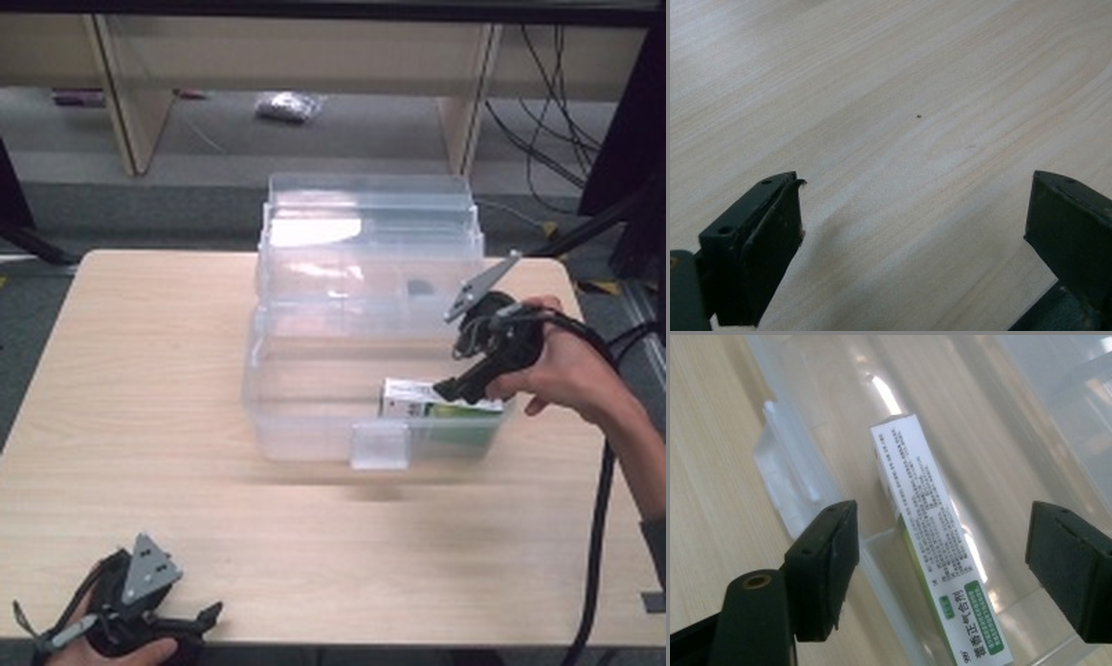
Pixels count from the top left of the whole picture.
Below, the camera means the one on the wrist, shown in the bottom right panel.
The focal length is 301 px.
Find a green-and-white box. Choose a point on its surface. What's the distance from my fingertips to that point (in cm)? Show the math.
Where the fingertips would meet: at (939, 517), depth ≈ 11.2 cm
Green-and-white box: at (934, 535), depth ≈ 15.4 cm
Ahead = object depth - fingertip depth = 15.4 - 11.2 = 4.2 cm
Right of the fingertips ≈ 0.1 cm
Down from the fingertips ≈ 1.2 cm
Total distance = sqrt(ahead^2 + right^2 + down^2) = sqrt(4.2^2 + 0.1^2 + 1.2^2) = 4.4 cm
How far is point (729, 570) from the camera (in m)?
0.236
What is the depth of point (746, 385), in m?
0.266
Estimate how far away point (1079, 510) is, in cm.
26.9
